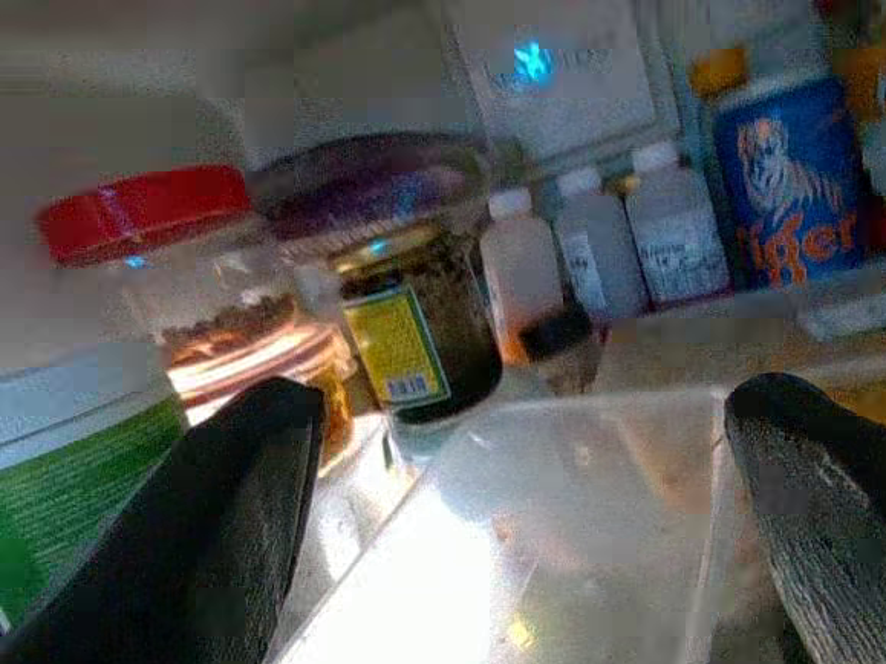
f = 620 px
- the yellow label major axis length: 2 inches
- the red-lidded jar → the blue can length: 12 inches
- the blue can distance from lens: 12 inches
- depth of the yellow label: 11 inches
